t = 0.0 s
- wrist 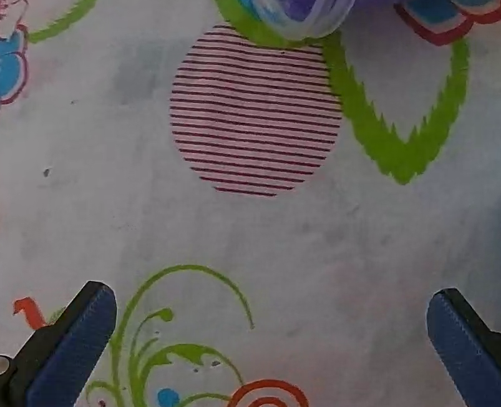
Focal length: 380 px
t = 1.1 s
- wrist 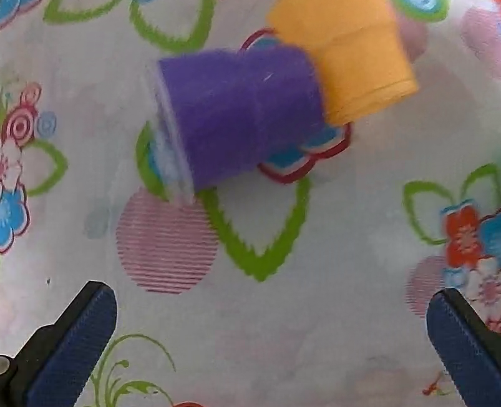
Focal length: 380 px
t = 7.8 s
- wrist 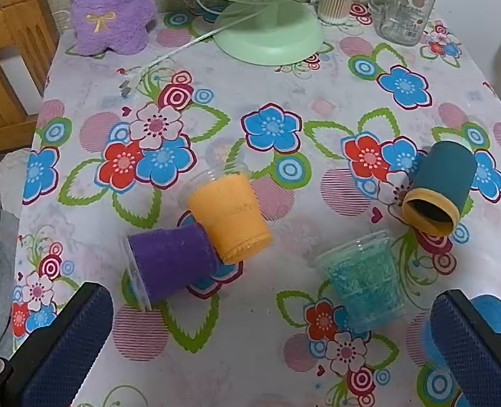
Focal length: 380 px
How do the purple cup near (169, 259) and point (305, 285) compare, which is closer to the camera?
purple cup near (169, 259)
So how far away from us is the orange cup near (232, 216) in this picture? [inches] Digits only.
13.9
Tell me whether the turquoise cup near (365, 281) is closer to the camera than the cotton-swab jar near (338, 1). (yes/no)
yes
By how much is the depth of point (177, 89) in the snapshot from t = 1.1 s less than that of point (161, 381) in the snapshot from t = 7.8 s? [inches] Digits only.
7.2
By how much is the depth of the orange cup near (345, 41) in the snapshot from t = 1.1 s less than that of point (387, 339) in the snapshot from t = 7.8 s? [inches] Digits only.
7.2
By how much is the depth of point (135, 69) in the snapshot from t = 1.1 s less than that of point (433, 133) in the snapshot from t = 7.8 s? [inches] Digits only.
10.0
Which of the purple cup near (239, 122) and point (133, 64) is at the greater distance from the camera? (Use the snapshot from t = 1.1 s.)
point (133, 64)
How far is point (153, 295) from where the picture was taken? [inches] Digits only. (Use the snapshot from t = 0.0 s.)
4.9
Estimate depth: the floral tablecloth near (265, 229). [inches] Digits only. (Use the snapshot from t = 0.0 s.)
4.9
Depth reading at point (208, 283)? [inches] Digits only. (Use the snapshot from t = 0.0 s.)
4.9
